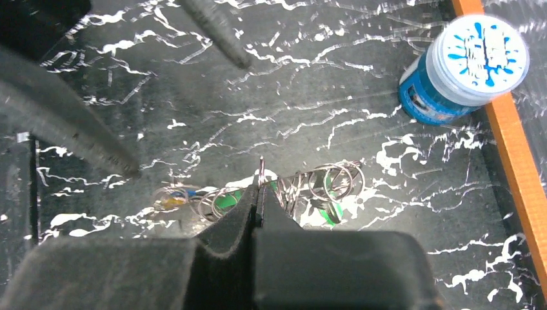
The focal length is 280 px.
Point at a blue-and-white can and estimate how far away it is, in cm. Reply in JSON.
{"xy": [471, 66], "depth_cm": 19.6}
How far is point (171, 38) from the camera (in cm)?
27.8
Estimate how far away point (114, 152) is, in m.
0.110
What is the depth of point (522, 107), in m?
0.260
